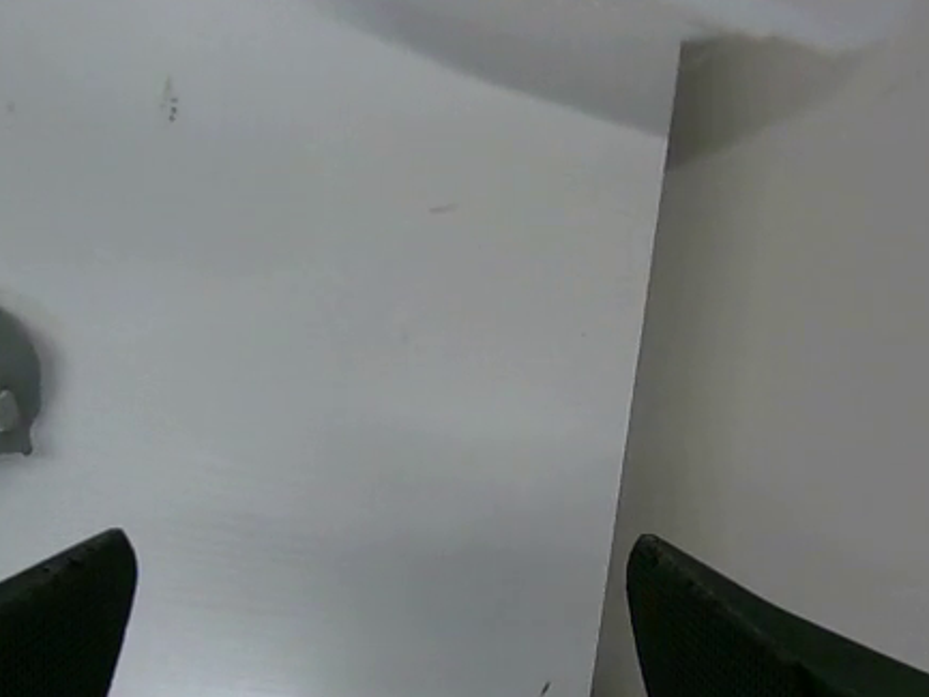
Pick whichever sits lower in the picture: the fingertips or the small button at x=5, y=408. The fingertips
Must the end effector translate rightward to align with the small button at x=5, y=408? Nope
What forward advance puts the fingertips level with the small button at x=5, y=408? 0.113 m
